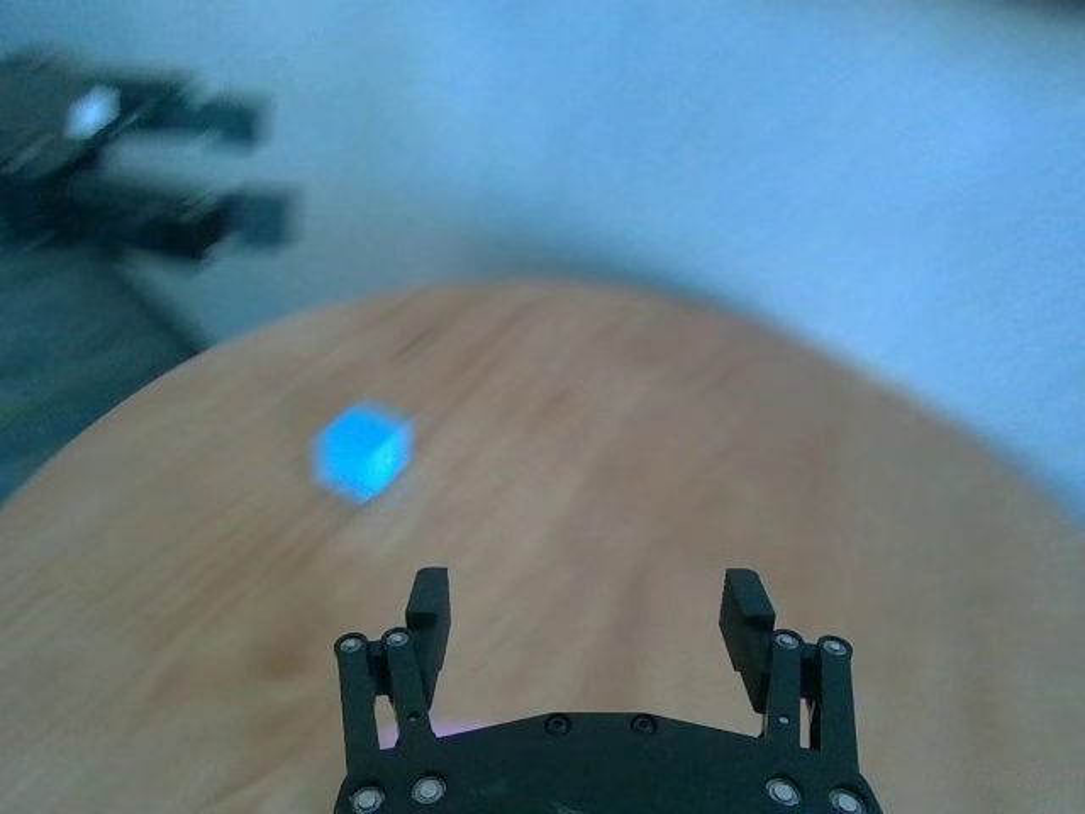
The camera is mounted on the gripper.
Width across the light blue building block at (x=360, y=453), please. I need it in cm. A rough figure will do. Approximately 4 cm
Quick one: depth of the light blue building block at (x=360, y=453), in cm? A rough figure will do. Approximately 32 cm
